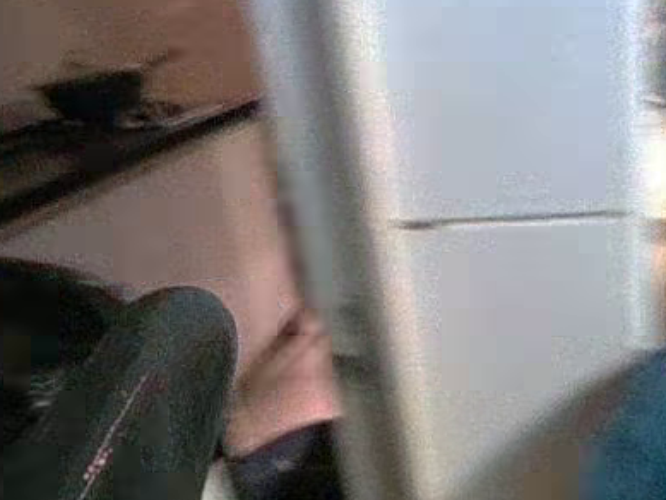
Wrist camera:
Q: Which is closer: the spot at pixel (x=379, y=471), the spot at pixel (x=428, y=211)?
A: The spot at pixel (x=428, y=211)
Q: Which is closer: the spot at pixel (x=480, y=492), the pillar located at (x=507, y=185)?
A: The pillar located at (x=507, y=185)
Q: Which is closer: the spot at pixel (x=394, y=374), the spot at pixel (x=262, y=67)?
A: The spot at pixel (x=262, y=67)
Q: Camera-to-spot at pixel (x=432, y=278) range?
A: 37.4 centimeters
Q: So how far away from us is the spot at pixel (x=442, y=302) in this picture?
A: 37.8 centimeters
